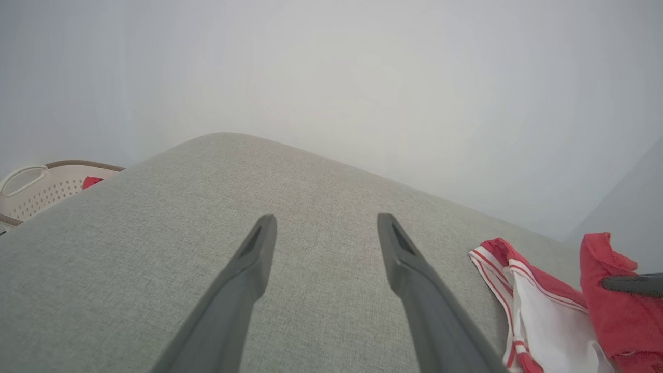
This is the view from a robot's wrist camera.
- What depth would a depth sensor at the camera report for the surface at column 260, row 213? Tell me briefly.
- In this image, the depth of the surface at column 260, row 213 is roughly 30.4 centimetres.
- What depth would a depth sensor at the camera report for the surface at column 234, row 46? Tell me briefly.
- In this image, the depth of the surface at column 234, row 46 is roughly 62.5 centimetres.
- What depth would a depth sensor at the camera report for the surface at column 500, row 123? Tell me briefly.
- In this image, the depth of the surface at column 500, row 123 is roughly 61.3 centimetres.
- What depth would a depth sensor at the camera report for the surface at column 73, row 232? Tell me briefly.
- In this image, the depth of the surface at column 73, row 232 is roughly 22.6 centimetres.
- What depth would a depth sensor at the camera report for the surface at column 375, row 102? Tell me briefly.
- In this image, the depth of the surface at column 375, row 102 is roughly 63.8 centimetres.
